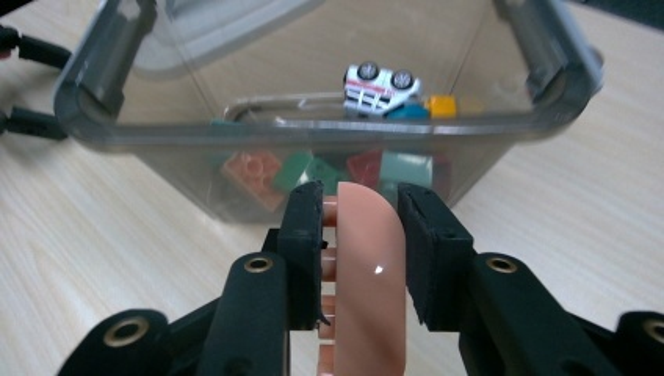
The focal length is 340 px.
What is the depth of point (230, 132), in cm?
14.0
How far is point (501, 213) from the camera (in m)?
0.256
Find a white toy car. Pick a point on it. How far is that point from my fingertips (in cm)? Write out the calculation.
Where the fingertips would meet: pixel (358, 207), depth: about 11.2 cm
White toy car: pixel (379, 88), depth: about 26.2 cm
Ahead = object depth - fingertip depth = 26.2 - 11.2 = 15.0 cm
Right of the fingertips: about 2.8 cm
Down from the fingertips: about -8.3 cm
Total distance = sqrt(ahead^2 + right^2 + down^2) = sqrt(15.0^2 + 2.8^2 + (-8.3)^2) = 17.4 cm
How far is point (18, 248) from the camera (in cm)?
25.7
